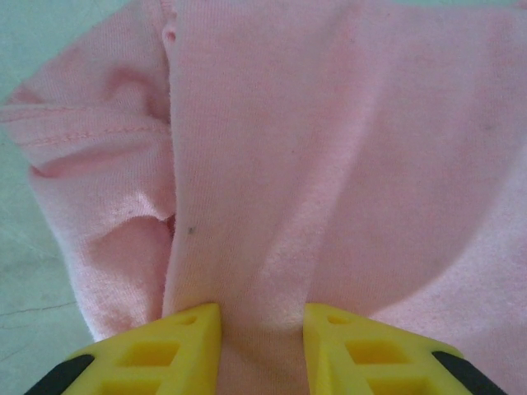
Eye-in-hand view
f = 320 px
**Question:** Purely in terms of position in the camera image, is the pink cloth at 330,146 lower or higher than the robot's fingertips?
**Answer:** Higher.

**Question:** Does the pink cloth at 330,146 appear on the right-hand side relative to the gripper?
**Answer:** Yes.

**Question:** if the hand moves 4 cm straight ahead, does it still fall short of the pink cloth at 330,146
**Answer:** No.

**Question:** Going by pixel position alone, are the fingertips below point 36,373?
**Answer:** No.

